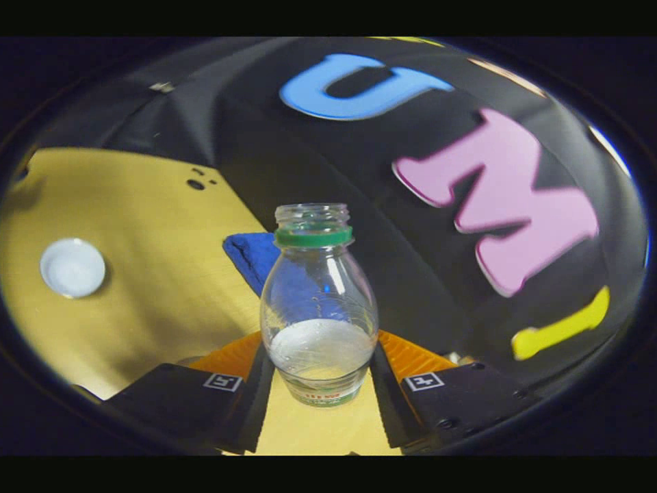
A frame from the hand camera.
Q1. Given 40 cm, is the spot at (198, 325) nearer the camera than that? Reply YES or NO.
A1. YES

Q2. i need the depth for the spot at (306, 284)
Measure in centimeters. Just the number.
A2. 9.2

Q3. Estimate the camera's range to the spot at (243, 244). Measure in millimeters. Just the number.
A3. 361

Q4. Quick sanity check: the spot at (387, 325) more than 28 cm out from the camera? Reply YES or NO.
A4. YES

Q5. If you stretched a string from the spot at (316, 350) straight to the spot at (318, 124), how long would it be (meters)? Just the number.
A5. 0.466

